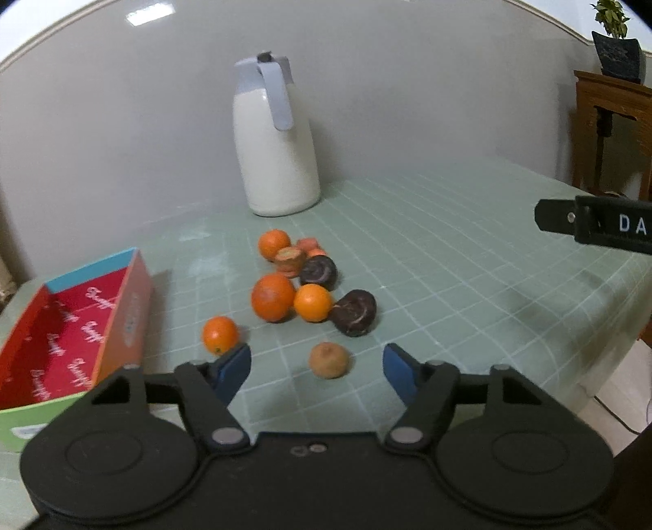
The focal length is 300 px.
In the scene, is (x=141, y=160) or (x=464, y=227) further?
(x=141, y=160)

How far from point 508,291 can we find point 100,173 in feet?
2.319

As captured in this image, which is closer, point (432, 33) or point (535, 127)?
point (432, 33)

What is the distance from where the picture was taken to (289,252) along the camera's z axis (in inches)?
12.97

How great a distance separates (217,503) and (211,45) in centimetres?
65.0

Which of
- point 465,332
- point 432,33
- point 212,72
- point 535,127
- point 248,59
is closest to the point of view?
point 465,332

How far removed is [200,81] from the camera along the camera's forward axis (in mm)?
462

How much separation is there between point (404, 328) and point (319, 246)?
0.152m

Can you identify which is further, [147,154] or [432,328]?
[147,154]

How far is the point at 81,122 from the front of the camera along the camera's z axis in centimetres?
41.0

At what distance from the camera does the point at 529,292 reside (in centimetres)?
24.5

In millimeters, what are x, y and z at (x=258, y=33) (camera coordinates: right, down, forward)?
(-123, -473, 446)

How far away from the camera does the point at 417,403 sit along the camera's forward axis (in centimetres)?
7.4

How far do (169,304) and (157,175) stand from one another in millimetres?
346

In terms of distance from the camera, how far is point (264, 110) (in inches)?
15.46

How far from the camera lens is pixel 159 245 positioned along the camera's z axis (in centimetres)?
47.5

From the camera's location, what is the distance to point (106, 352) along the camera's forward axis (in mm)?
176

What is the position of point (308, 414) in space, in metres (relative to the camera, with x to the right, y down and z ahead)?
(-0.009, 0.091, 0.184)

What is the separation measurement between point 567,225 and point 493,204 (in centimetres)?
35.5

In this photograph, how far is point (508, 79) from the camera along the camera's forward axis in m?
0.626

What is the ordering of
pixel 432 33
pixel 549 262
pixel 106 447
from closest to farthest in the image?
pixel 106 447 → pixel 549 262 → pixel 432 33

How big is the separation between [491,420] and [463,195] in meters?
0.500

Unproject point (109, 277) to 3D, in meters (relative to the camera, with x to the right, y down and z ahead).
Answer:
(-0.274, 0.003, 0.322)
